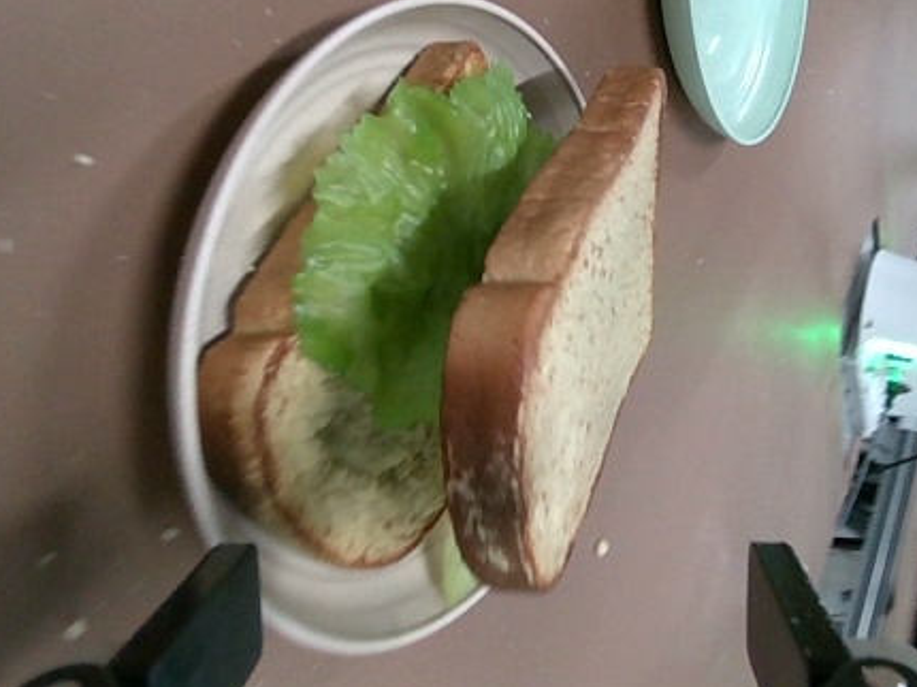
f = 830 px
- find the forward offset of the lettuce from the fingertips along the approach axis
- 78mm.
- What left-right shift would put the TCP in line with the lettuce?
- Left: 29mm.
- Please find the distance between the plate @ (327, 606) and the gripper's fingertips.
- 102mm.
- Measure how far the slice @ (549, 336) sits above or below the gripper's centerline in the wrist view.
- Up: 41mm.
- Does the hand have to go higher or lower in its camera image to point at the lettuce?
- Up.
- Give me the side offset to the slice @ (549, 336), measured from the fingertips.
- Right: 8mm.
- Looking down the gripper's axis, how far ahead of the tips is the slice @ (549, 336)?
- 23mm.
